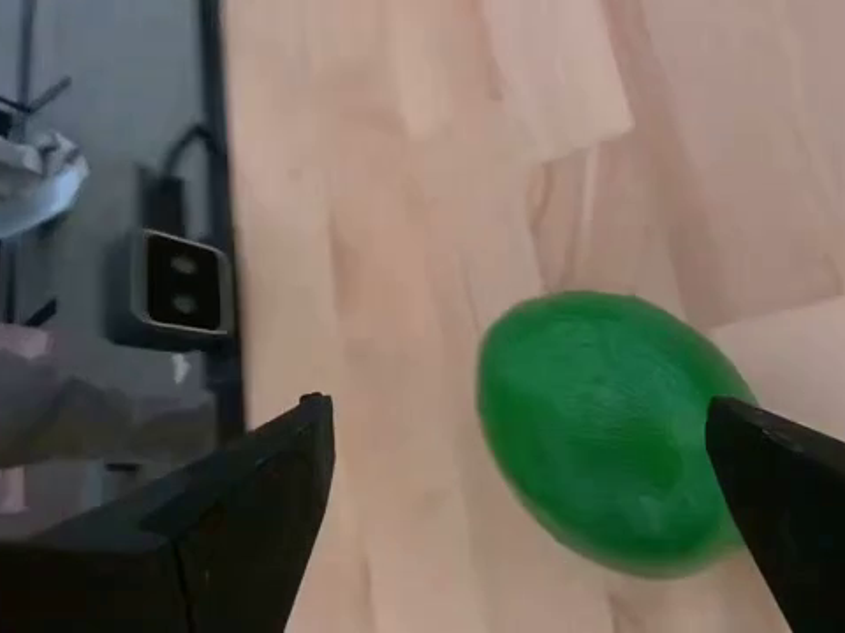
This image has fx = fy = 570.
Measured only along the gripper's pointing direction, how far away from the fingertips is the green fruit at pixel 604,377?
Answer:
~3.1 cm
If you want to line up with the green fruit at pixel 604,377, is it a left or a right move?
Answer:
Right
